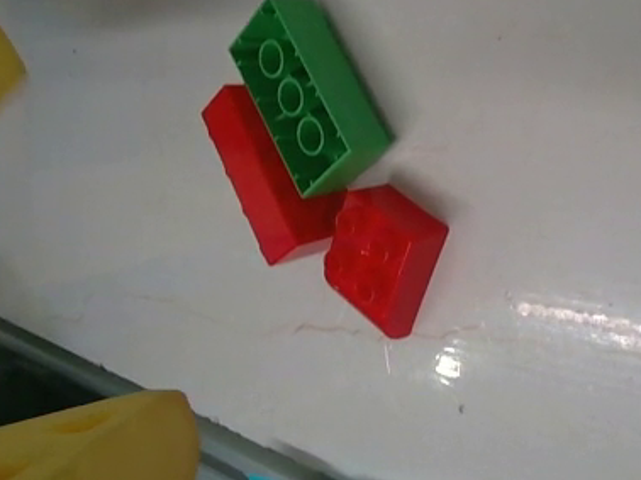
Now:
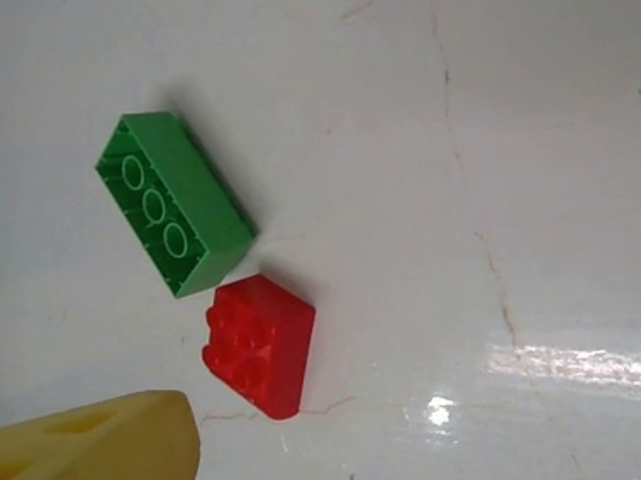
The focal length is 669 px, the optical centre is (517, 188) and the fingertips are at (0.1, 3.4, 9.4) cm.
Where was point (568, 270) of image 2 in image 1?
out of view
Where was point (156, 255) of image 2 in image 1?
[286, 149]
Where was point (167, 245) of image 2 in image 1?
[299, 140]
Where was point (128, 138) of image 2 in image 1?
[272, 20]
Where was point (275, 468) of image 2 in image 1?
[374, 388]
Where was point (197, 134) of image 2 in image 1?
[339, 25]
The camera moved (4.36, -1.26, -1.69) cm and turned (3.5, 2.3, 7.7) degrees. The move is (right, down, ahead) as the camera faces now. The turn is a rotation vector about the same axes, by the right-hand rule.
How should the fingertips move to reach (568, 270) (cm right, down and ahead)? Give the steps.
Same point in image 1: out of view, so can't triangulate
Estimated depth: about 18.6 cm
Right of the camera = (x - centre x) * depth / focal length = (568 - 517) * 18.6 / 669 = 1.4 cm
Down from the camera = (y - centre y) * depth / focal length = (270 - 188) * 18.6 / 669 = 2.3 cm
From the fingertips = (right, down, depth) - fingertips = (1.4, 2.3, 18.6) - (0.1, 3.4, 9.4) = (1.3, -1.1, 9.2) cm
Would closing now pinch that exact spot? no
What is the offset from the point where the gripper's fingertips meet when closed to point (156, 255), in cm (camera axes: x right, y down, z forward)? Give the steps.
Same point in image 1: (286, 149)
Lens distortion: small
Without the rotation = (286, 149) rotated by (-3.5, -2.3, -7.7) degrees = (255, 223)
Disparity in x = 255 - 156 = 99 px
Pixels from centre = 255 - 517 = -262 px
Depth = (focal length * move right - pixels from centre * move ahead) / disparity = (669 * 4.36 - (-262) * (-1.69)) / 99 = (2916.84 - 442.78) / 99 = 2474.06 / 99 = 25.0 cm
Right of the camera: about -13.6 cm
Down from the camera: about 2.5 cm
From the fingertips = (right, down, depth) - fingertips = (-13.6, 2.5, 25.0) - (0.1, 3.4, 9.4) = (-13.7, -0.9, 15.6) cm
Would closing now pinch that exact spot? no
